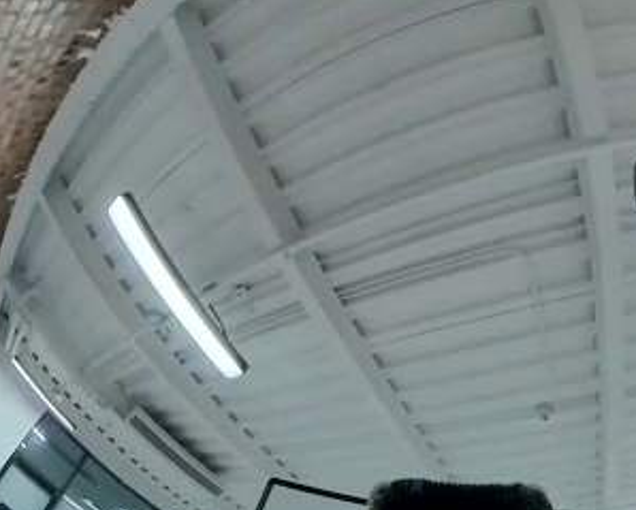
Identify whichever of pixel [301, 167] and pixel [191, 348] lies farther from the camera. pixel [191, 348]
The white ribbed ceiling near [417, 139] is how far from pixel [301, 410]? 2.32 m
Give me the range from the camera to pixel [566, 464]. 1.78 m
